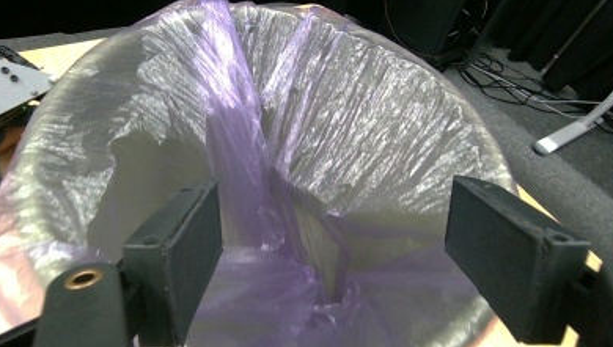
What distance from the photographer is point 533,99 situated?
1682 mm

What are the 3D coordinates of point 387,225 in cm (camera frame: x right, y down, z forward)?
(4.2, 2.7, 18.0)

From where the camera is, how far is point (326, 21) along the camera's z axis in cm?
21.4

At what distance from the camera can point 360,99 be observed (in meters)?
0.201

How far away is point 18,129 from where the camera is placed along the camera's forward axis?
0.299 m

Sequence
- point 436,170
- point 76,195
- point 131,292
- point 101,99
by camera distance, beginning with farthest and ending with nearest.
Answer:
point 436,170 → point 101,99 → point 76,195 → point 131,292

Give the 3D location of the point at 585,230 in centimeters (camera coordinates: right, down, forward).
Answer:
(102.1, 20.7, 125.3)

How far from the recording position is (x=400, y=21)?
1523mm

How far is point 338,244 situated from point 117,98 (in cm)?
13.4

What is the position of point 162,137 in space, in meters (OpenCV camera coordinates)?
(-0.060, -0.015, 0.142)

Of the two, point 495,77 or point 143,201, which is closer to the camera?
point 143,201

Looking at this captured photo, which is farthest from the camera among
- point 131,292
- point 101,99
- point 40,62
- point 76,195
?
point 40,62

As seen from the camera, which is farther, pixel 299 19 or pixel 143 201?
pixel 299 19

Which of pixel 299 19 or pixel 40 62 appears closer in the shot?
pixel 299 19

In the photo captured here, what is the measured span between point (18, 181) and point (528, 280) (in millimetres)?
152

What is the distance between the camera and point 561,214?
4.197 feet

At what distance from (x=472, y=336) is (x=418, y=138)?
101 millimetres

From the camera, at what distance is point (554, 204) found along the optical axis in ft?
4.268

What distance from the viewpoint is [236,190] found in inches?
7.28

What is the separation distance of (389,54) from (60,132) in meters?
0.170

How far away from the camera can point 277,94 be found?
0.670 feet

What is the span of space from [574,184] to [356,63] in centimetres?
158.2

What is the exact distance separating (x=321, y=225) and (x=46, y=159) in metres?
0.134
